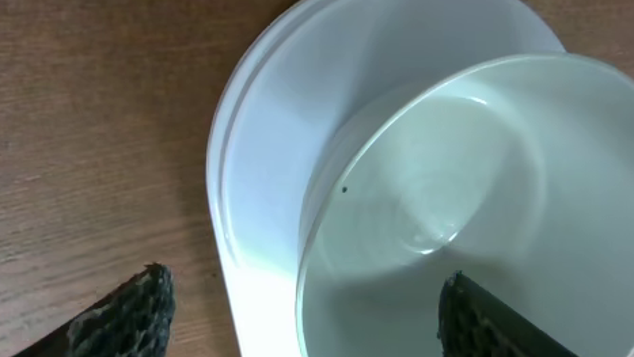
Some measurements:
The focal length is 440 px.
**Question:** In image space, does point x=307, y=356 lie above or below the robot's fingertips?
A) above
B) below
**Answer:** B)

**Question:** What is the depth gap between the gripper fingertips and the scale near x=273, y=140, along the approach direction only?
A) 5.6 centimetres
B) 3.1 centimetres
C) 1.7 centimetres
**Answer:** A)

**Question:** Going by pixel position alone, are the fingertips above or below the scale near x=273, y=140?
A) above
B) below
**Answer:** B)

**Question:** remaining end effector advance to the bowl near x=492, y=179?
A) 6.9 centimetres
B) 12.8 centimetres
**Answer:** A)

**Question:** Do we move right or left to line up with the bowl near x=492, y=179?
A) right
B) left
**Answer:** A)

